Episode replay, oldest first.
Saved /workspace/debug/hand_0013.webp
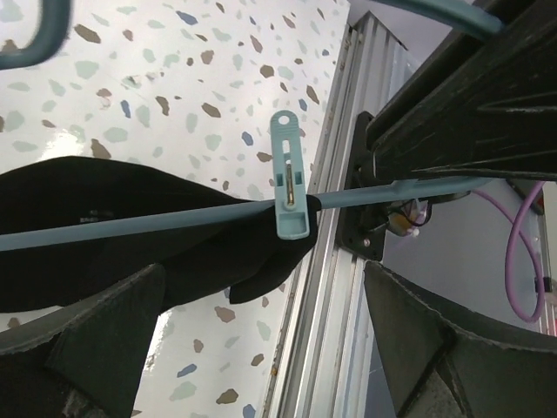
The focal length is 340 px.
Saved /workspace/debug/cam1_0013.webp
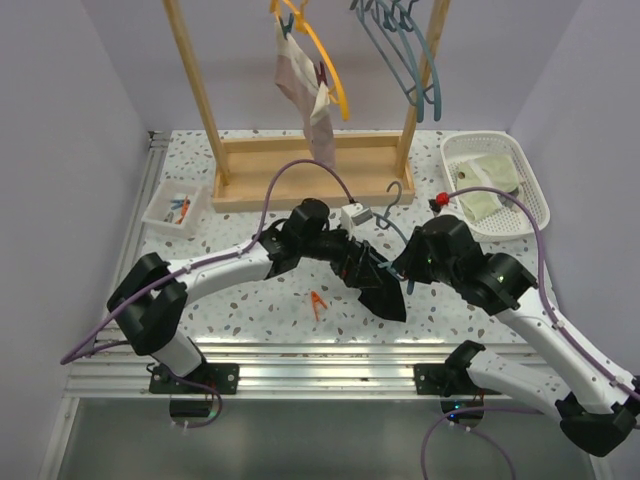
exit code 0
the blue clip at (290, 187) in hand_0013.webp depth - 134mm
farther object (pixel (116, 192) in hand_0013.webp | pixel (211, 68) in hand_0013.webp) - Pixel (211, 68) in hand_0013.webp
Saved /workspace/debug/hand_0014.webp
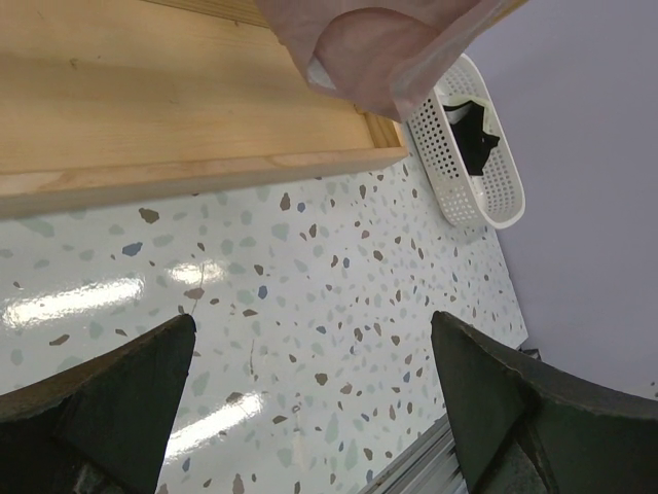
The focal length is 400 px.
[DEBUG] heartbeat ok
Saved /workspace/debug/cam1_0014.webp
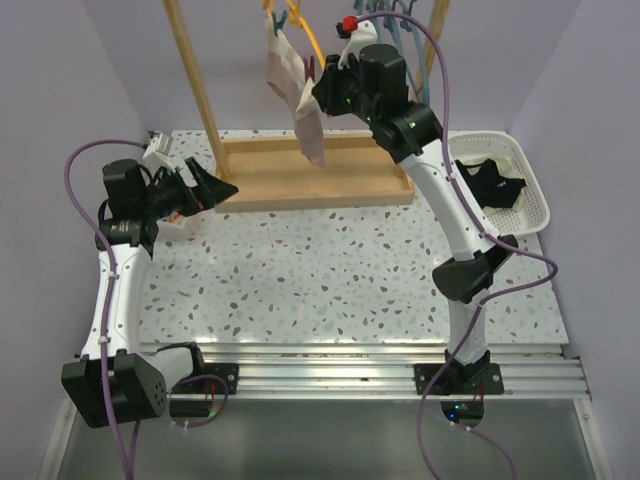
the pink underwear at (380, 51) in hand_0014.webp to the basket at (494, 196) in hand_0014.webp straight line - 638mm
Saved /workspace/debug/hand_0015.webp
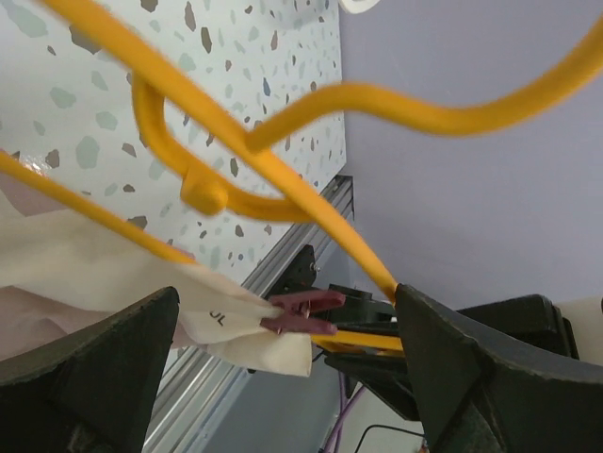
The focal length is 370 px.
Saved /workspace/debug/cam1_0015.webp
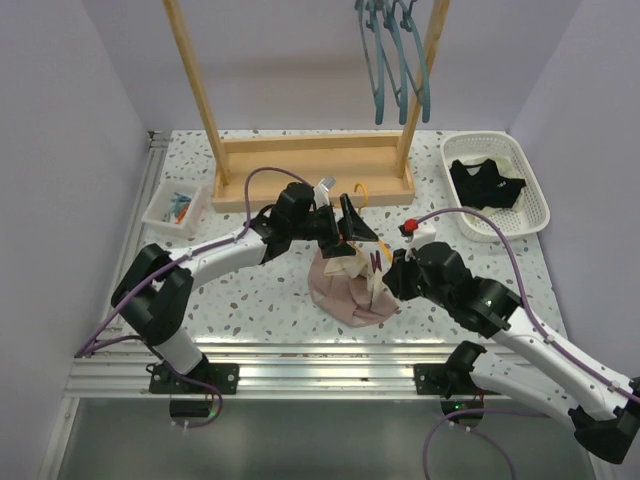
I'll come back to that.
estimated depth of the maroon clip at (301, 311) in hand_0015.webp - 186mm
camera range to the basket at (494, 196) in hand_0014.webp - 877mm
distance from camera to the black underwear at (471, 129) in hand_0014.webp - 770mm
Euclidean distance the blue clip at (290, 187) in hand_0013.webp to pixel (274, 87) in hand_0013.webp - 294mm
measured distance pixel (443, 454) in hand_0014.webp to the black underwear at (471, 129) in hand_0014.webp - 576mm
